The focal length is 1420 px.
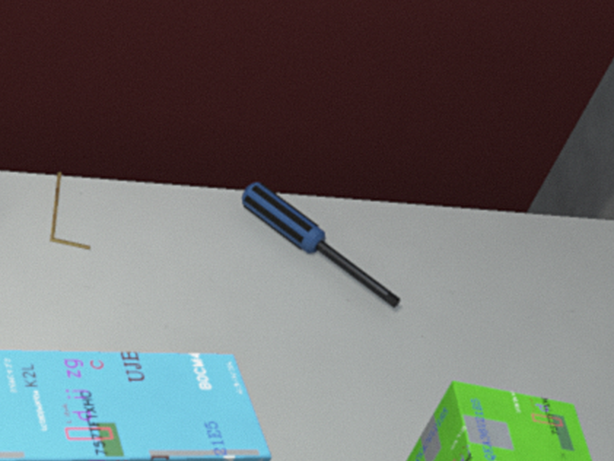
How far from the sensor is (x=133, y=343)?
0.973 m

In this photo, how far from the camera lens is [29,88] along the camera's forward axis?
134.3cm

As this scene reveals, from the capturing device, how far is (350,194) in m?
1.566

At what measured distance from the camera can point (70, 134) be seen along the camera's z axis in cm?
139.5

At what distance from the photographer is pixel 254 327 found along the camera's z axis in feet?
3.381

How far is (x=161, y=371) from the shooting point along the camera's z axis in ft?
2.040
